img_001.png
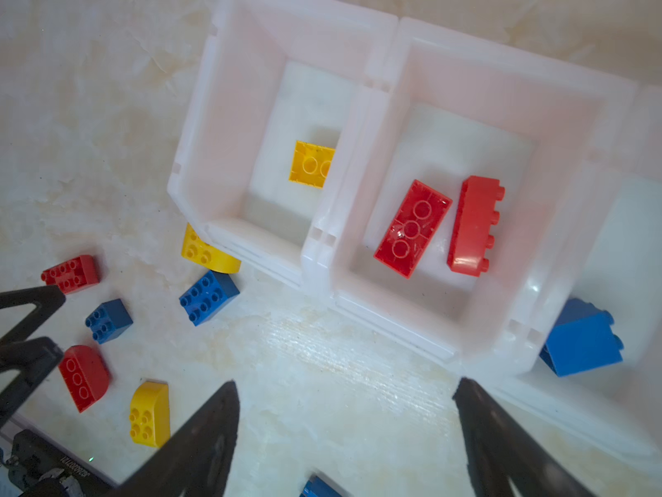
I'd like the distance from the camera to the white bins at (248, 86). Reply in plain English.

I'd say 22.1 centimeters.

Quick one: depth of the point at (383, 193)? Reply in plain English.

Somewhere near 23.2 centimeters.

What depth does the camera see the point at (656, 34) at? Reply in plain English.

Around 17.1 centimeters.

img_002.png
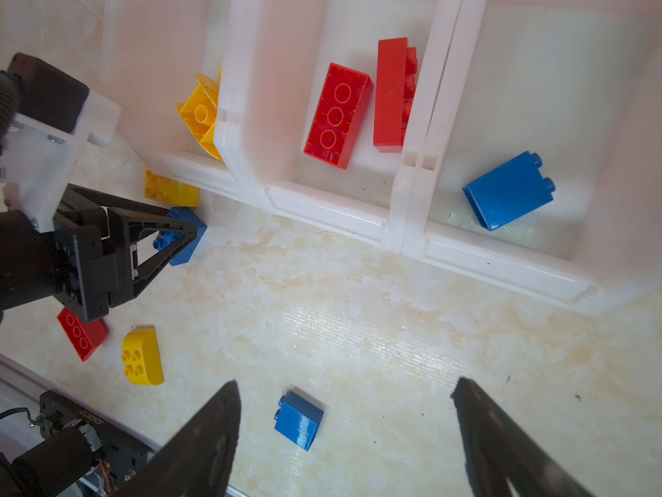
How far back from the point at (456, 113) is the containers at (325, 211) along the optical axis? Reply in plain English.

The containers at (325, 211) is farther by 7.1 centimeters.

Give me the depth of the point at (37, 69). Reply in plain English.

It's roughly 15.8 centimeters from the lens.

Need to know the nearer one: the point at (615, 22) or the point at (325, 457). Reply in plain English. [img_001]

The closer one is the point at (615, 22).

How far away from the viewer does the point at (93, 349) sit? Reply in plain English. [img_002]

The depth is 36.0 centimeters.

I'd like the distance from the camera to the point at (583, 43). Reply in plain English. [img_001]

Its depth is about 18.4 centimeters.

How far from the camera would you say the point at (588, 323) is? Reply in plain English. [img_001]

Depth: 17.0 centimeters.

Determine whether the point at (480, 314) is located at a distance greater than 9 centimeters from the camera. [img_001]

Yep

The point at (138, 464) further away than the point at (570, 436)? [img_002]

Yep

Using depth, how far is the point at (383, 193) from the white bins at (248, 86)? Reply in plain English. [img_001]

Around 13.5 centimeters.

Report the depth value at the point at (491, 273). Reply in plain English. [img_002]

17.1 centimeters from the camera.

